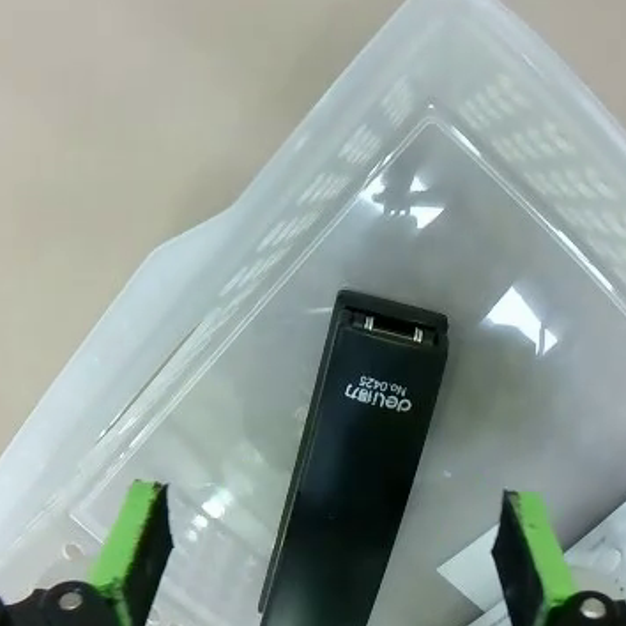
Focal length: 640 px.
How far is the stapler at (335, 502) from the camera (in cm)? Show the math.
True size: about 3.3 cm
Opposite edges: (288, 491), (400, 519)
Size in the image = sqrt((400 - 288)^2 + (519 - 491)^2) = 115 px
Distance from the camera = focal length * true size / size in the image = 640 * 3.3 / 115 = 18.4 cm
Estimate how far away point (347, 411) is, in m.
0.170
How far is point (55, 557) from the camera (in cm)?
23.5
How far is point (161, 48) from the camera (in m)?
0.181
